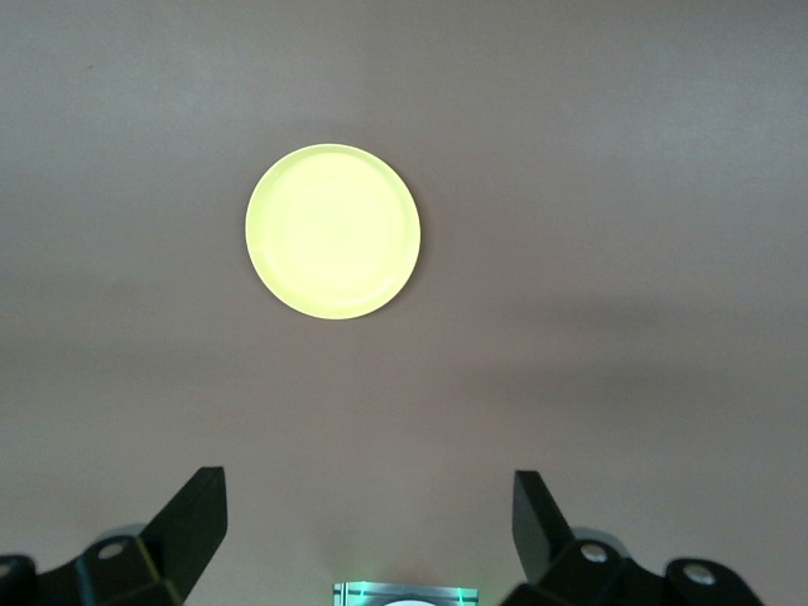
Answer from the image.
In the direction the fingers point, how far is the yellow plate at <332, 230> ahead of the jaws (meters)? 0.381
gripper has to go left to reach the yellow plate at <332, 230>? yes
